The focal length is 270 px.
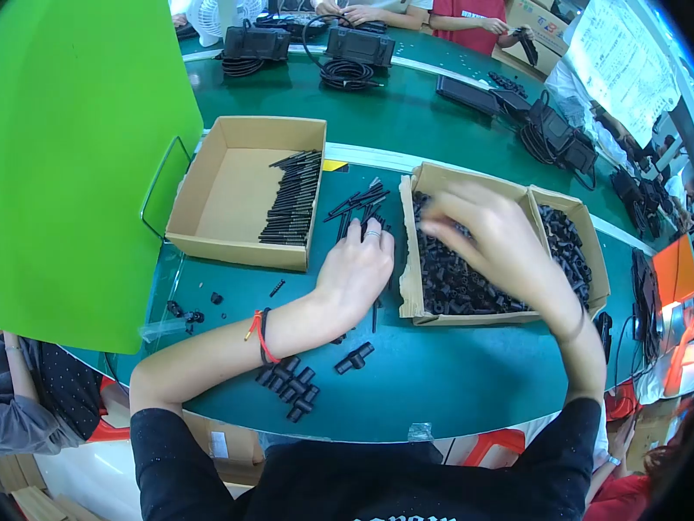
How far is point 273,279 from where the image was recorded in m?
0.327

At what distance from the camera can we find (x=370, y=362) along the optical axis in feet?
1.006

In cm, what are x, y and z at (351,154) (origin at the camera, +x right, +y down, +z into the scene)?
(0.9, -17.2, 41.2)

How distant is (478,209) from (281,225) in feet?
0.815

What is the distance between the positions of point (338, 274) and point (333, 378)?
0.130 m

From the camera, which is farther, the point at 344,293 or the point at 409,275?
the point at 409,275

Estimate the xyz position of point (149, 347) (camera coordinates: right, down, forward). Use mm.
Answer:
(-261, 119, 269)

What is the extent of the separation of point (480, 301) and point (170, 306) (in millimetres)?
405

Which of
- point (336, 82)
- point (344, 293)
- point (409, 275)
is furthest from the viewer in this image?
point (336, 82)

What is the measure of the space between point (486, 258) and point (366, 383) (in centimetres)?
20.0

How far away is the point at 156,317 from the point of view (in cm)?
28.4

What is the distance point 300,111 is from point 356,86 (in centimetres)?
17.9

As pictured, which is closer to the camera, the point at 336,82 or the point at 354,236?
the point at 354,236

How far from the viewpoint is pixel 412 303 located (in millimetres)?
281

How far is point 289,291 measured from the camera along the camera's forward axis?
0.325 metres

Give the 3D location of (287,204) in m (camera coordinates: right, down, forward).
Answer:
(-0.083, -0.078, 0.360)

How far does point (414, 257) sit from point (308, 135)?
0.868 feet

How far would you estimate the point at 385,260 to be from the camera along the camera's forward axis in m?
0.275

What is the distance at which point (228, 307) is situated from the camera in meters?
0.306

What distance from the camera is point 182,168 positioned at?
13.51 inches

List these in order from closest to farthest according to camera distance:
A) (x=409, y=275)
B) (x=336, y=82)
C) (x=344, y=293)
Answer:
(x=344, y=293) → (x=409, y=275) → (x=336, y=82)

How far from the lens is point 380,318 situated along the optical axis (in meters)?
0.325
